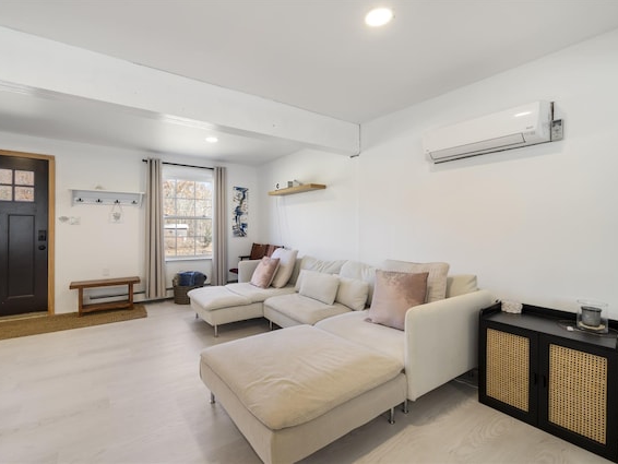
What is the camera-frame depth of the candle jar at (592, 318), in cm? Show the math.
Edge pixels: (592, 301), (592, 332)
Physical span across the view ≈ 18.6 cm
Span in pixels = 332 - 301 = 31 px
Focal length ≈ 290 px
Depth = focal length * physical span / span in pixels = 290 * 18.6 / 31 = 174.0 cm
